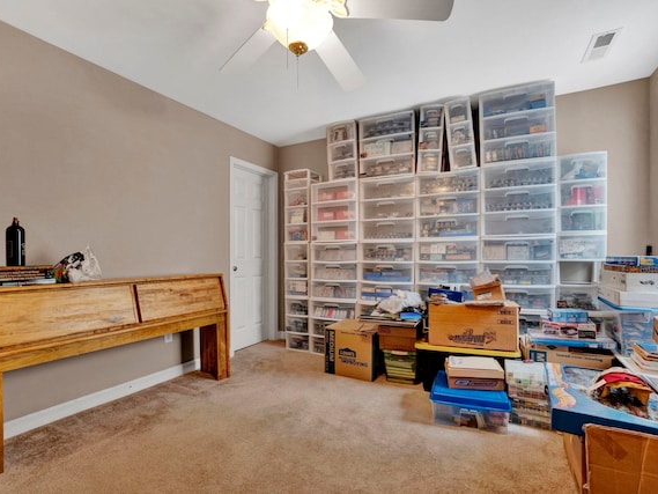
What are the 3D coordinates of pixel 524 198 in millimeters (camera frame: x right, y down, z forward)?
(1739, -433, 2994)

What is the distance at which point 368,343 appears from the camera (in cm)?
294

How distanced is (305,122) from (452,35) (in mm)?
1827

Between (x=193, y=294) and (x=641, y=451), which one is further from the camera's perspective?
(x=193, y=294)

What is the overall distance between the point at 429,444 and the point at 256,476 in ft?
3.23

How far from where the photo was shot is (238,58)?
1.90 m

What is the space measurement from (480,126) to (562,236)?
1.21m

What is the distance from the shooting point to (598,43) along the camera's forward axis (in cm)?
232

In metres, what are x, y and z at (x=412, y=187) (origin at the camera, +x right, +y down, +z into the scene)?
(0.85, -0.60, 3.41)

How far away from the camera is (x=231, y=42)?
2279mm

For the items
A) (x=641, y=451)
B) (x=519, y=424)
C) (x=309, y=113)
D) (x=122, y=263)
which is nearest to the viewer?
(x=641, y=451)

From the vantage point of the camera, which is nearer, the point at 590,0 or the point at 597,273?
the point at 590,0

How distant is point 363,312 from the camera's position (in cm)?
359

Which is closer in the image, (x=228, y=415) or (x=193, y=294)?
(x=228, y=415)

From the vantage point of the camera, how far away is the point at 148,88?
288 cm

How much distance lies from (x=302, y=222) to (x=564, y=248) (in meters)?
2.57

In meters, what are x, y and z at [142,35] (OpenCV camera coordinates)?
(-1.22, -1.39, 2.19)

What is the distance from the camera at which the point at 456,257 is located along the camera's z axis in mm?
3198

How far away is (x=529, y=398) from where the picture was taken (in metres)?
2.17

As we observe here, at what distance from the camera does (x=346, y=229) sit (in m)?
3.70

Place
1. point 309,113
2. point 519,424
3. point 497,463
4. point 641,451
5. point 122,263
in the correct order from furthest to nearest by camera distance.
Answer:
1. point 309,113
2. point 122,263
3. point 519,424
4. point 497,463
5. point 641,451

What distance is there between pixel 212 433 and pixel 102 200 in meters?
1.89

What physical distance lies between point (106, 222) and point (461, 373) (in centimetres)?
283
